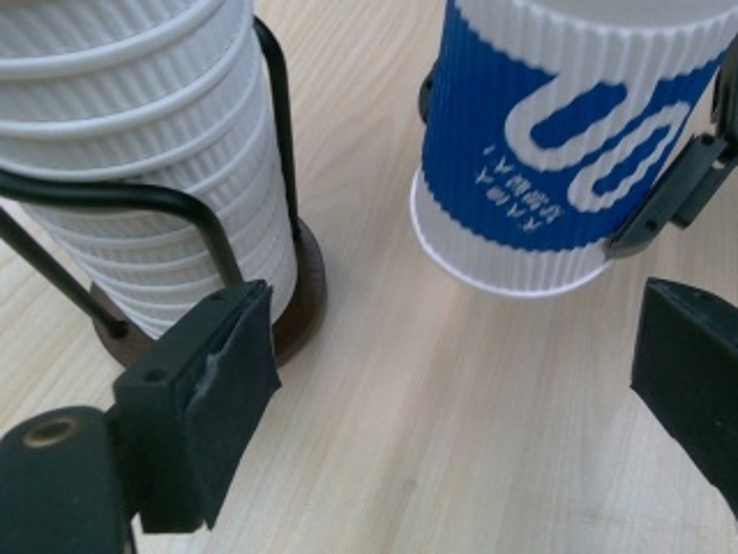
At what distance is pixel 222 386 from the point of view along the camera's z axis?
8.0 centimetres

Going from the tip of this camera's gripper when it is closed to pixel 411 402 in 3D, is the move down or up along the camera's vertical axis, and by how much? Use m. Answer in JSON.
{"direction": "down", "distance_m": 0.051}

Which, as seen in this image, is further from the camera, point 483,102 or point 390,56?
point 390,56

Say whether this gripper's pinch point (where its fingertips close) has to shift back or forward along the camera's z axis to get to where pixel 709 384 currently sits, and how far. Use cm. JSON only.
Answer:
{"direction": "back", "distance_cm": 4.6}

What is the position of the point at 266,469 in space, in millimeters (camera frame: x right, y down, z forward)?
(-43, 82, 215)

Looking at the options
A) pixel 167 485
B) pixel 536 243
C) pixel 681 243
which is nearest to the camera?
pixel 167 485

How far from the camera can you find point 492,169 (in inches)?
4.63

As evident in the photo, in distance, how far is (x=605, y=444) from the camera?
22.6cm

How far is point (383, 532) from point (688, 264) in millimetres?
229

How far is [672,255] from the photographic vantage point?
285 millimetres

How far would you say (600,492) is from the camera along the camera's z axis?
216mm

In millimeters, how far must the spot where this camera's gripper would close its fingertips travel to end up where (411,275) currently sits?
154

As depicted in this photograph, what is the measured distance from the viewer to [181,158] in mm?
126

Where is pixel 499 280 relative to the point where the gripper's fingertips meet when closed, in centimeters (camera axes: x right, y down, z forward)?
(2.1, -0.6, 3.6)

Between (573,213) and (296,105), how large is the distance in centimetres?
24.4

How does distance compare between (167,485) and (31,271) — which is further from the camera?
(31,271)

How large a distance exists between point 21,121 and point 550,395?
224mm

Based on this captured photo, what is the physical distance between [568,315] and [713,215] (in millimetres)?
136

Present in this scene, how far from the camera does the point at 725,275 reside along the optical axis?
0.919 feet

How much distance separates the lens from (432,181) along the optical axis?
0.143 meters

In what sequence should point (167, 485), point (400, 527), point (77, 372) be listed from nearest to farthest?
point (167, 485)
point (400, 527)
point (77, 372)

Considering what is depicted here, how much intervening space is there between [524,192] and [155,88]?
85 millimetres

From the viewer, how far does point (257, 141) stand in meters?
0.149

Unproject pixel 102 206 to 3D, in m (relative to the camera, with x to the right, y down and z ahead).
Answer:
(-0.064, -0.017, 0.125)

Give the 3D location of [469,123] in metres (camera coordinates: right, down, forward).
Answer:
(0.023, -0.035, 0.114)

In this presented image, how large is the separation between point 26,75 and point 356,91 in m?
0.259

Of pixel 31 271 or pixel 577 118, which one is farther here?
pixel 31 271
